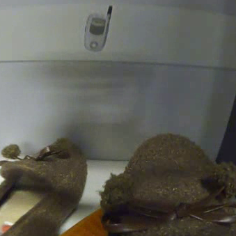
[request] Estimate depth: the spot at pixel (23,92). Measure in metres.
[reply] It's roughly 0.264 metres from the lens.
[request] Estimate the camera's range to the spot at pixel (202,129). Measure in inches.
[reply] About 10.6 inches.
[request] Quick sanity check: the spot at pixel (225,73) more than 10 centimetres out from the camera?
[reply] yes
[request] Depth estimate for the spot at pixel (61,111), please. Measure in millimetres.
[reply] Around 272 millimetres.
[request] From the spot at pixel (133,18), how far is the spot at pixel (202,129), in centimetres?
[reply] About 17.0 centimetres, straight-line.
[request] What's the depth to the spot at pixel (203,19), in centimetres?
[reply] 20.0 centimetres or so.
